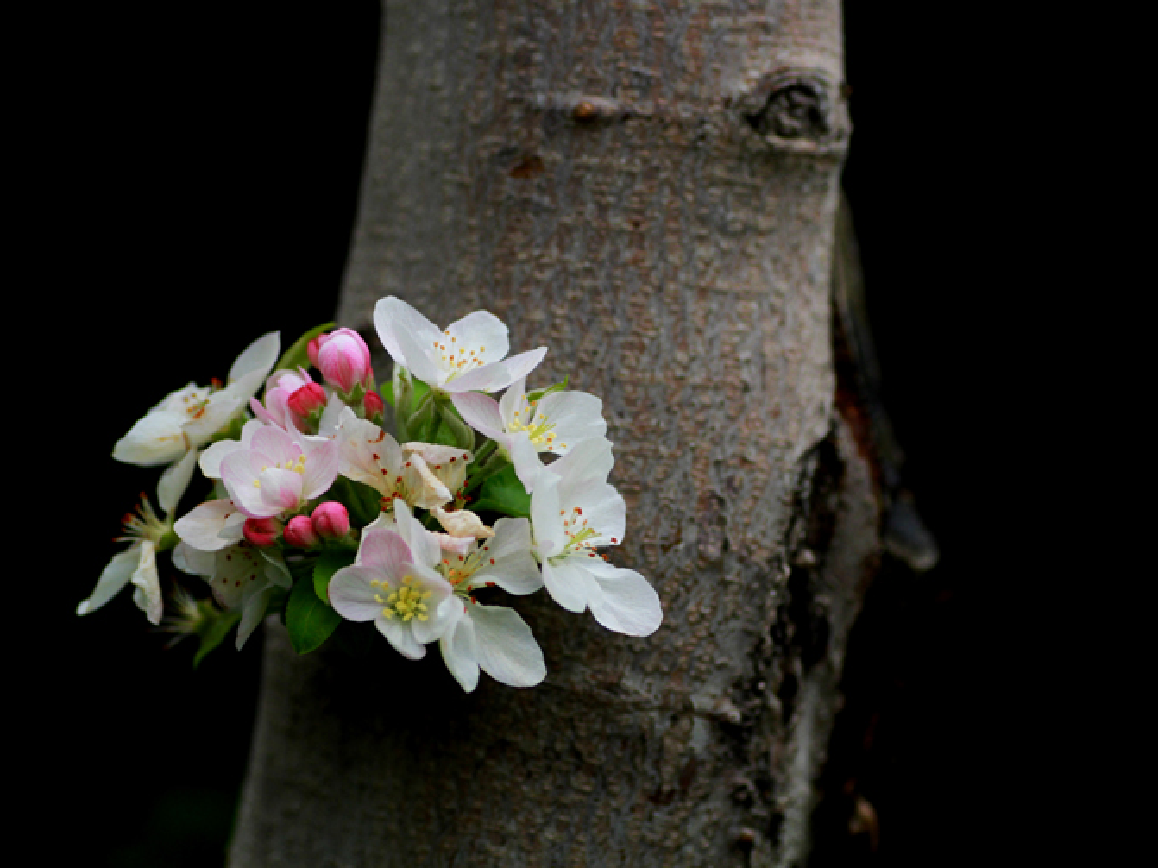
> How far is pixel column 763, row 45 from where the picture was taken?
34.6 centimeters
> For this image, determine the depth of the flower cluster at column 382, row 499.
28.5 centimeters
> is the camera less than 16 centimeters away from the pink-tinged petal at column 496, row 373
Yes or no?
No
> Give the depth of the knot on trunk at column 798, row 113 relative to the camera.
34.8 centimeters
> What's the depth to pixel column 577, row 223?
33.9 centimeters
